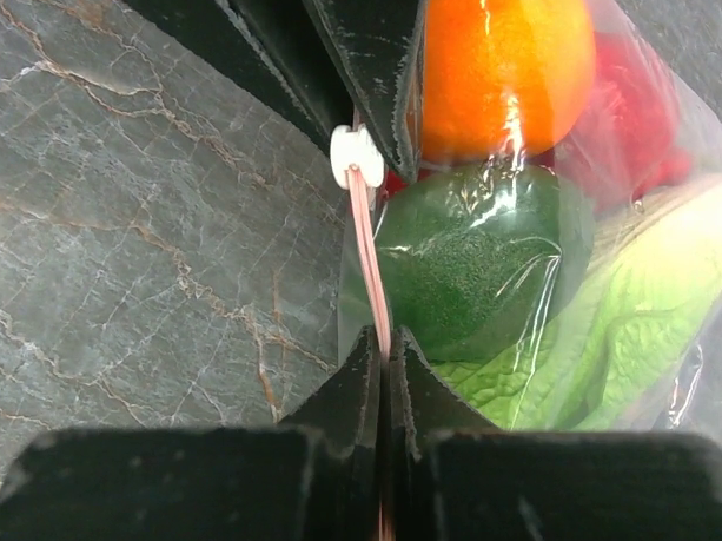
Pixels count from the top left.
For this frame, decide whether the end effector is aligned with the dark green fruit located at x=467, y=261 to within 4 centimetres. Answer yes or no.
Answer: Yes
How far forward, along the gripper's axis, is the white slider located at x=353, y=157 from the tips of the jaws?
Answer: About 2 centimetres
gripper axis vs the white slider located at x=353, y=157: inside 2 centimetres? Answer yes or no.
Answer: No
